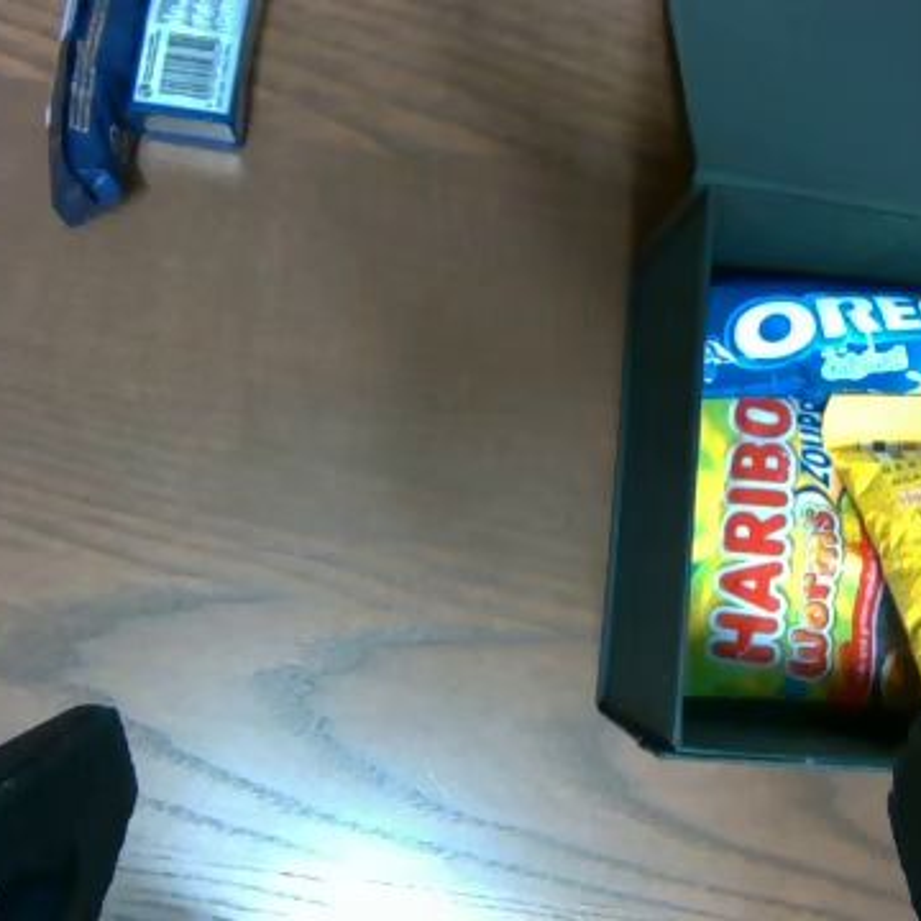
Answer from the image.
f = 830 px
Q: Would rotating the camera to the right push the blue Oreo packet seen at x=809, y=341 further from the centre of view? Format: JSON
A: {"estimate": "no"}
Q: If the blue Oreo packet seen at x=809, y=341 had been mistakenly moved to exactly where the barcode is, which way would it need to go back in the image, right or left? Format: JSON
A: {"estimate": "right"}
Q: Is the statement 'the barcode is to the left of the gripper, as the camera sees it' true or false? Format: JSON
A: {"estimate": "true"}
